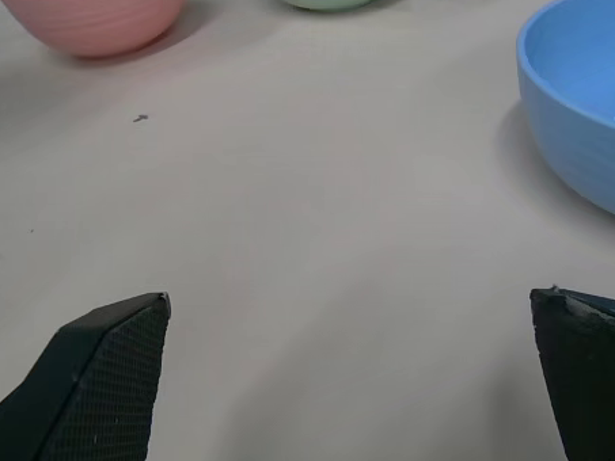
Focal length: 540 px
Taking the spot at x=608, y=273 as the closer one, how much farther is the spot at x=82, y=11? 5.5 in
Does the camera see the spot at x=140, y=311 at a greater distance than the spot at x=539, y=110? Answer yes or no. No
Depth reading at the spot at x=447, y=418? 5.9 in
